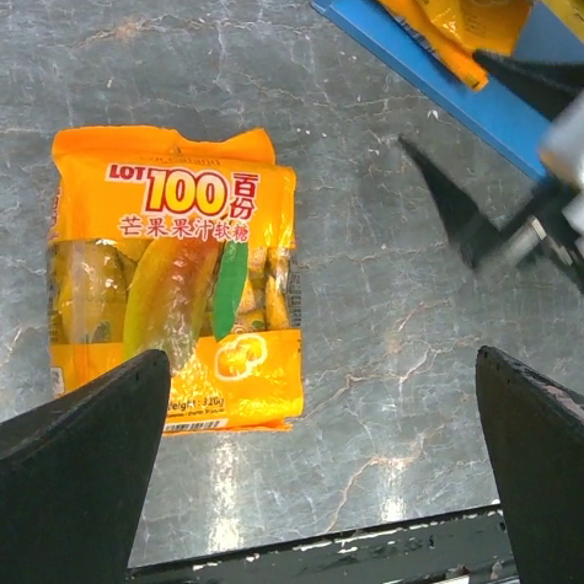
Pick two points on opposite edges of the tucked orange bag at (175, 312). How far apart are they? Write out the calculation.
True span ≈ 15.9 cm
Opposite edges: (172, 130), (177, 432)
Apparent span = √((177 - 172)² + (432 - 130)²) = 302 px
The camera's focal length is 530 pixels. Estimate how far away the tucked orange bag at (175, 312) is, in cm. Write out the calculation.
Distance = focal length × true span / apparent span = 530 × 15.9 / 302 = 27.9 cm
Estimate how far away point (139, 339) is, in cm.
25.7
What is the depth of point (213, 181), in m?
0.284
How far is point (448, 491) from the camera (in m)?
0.432
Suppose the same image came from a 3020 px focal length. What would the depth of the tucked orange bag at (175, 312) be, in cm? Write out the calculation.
Distance = focal length × true span / apparent span = 3020 × 15.9 / 302 = 159.0 cm
